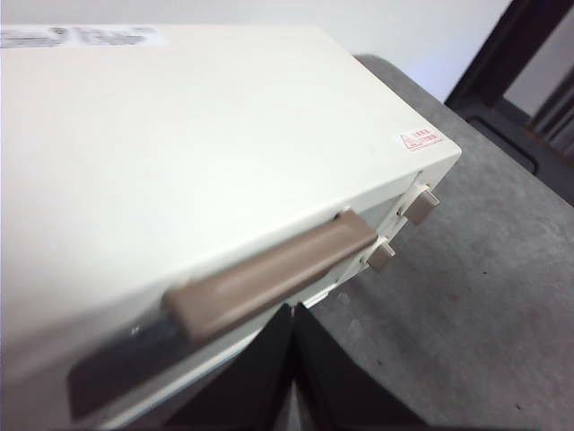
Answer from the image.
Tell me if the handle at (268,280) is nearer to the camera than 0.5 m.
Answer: Yes
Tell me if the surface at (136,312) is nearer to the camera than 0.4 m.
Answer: Yes
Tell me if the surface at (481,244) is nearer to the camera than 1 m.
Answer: Yes
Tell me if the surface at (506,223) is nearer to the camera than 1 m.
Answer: Yes
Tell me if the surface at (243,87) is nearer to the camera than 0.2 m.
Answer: No
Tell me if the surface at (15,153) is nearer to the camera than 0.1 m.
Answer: No
